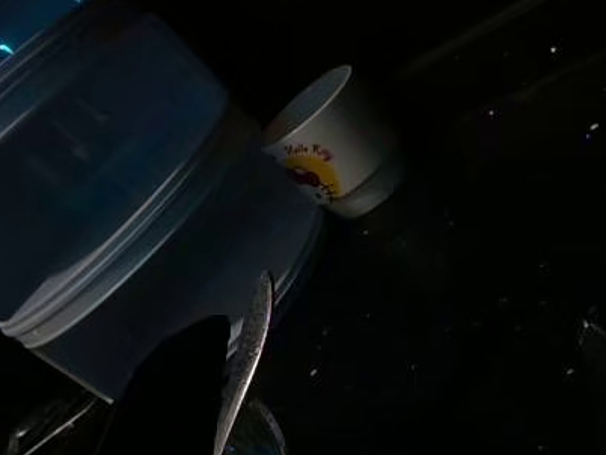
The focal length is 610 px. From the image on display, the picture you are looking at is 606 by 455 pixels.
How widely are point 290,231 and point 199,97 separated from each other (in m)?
0.119

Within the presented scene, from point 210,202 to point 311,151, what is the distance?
0.076 meters

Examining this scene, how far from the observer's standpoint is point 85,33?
1.215 feet

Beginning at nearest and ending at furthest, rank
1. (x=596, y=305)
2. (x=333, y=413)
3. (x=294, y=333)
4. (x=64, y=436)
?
(x=596, y=305)
(x=333, y=413)
(x=294, y=333)
(x=64, y=436)

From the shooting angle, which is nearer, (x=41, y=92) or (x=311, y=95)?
(x=41, y=92)

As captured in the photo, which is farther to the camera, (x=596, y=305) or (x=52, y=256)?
(x=52, y=256)

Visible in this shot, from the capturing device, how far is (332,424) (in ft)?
0.970

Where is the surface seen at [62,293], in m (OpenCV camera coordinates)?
(-0.151, 0.041, 0.391)

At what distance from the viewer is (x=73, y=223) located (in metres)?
0.433

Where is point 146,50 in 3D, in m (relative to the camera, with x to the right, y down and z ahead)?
(-0.104, -0.120, 0.417)

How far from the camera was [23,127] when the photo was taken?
367mm

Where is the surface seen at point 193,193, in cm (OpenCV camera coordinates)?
(-6.9, -2.3, 39.4)

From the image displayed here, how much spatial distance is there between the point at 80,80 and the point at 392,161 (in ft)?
0.682

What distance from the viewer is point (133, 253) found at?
388 millimetres

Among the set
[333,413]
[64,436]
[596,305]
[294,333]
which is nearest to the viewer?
[596,305]

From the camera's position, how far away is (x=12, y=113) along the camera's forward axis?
0.358 metres

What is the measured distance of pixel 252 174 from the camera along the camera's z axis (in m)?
0.439

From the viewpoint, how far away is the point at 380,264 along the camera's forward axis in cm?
37.4

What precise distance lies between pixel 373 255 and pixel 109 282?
0.550 ft

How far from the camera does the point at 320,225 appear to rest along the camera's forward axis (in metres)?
0.448

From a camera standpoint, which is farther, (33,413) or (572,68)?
(33,413)

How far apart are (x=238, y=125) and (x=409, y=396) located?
0.776 feet

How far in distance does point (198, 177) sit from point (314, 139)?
81 mm
